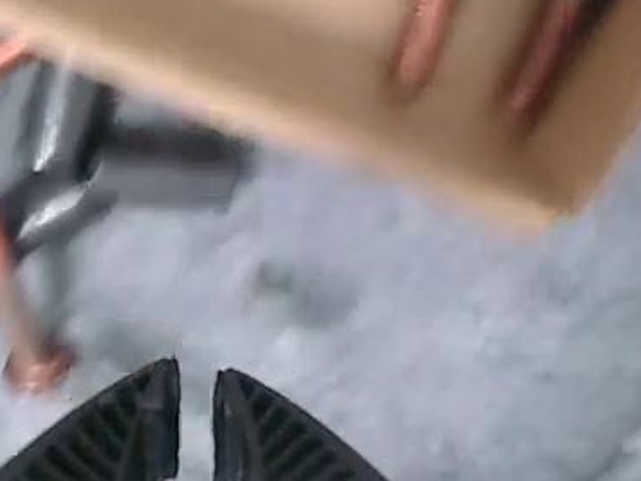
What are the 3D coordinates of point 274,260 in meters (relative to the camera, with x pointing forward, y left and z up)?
(0.211, 0.013, -0.005)

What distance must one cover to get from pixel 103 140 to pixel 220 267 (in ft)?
0.155

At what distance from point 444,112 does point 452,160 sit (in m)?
0.023

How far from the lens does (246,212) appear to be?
0.678 feet

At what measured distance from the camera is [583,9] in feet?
0.615

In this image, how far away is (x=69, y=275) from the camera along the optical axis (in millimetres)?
209

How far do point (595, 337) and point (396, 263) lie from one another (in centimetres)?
6.1

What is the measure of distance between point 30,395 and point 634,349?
0.173 meters

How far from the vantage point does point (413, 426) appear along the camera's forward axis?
23.1 cm

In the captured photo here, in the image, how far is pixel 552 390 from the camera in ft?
0.750

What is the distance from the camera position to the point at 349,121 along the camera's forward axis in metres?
0.168

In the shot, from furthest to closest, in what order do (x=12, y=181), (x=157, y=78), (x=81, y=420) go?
(x=12, y=181), (x=157, y=78), (x=81, y=420)

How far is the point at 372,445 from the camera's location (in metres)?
0.232

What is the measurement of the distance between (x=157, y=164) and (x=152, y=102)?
19 millimetres

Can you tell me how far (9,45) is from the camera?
184 mm

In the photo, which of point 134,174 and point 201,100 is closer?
point 201,100

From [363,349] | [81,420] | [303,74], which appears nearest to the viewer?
[81,420]

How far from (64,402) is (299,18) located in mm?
127

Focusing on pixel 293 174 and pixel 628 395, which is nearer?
pixel 293 174

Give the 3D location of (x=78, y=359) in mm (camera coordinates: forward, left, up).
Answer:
(217, 69, -34)

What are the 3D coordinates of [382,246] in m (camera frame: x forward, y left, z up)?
(0.211, -0.017, -0.002)

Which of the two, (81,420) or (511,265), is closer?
(81,420)

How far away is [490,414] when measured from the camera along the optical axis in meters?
0.230
